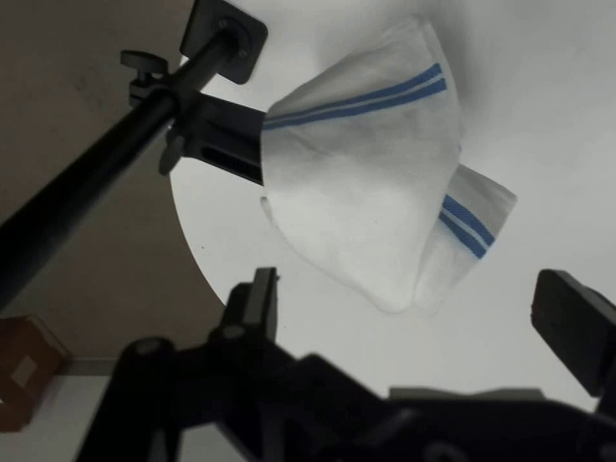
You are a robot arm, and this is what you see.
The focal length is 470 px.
Q1. Does the tall black metal pole at pixel (61, 201) fall at a range of less than 120 mm from the camera?
A. No
B. Yes
A1. A

Q2. What's the camera depth reading for pixel (341, 46)?
A. 523 mm
B. 998 mm
A2. A

Q3. How far is pixel (47, 337) from where the picture was taken?
A. 2280 mm
B. 6915 mm
C. 3970 mm
D. 12044 mm
A3. A

Q4. Judge whether pixel (596, 249) lies more than 1000 mm away from the camera.
A. Yes
B. No
A4. B

Q5. the depth at pixel (48, 324)?
A. 1132 mm
B. 2270 mm
A5. B

Q6. What depth does the camera see pixel (251, 195) at?
A. 1863 mm
B. 662 mm
C. 3126 mm
D. 1110 mm
A6. B

Q7. Work out how far pixel (484, 113) is from the camera's viewpoint.
A. 519 mm
B. 242 mm
C. 1112 mm
A7. A

Q8. quick q: pixel (3, 392) under 900 mm from the cam?
A. Yes
B. No
A8. B

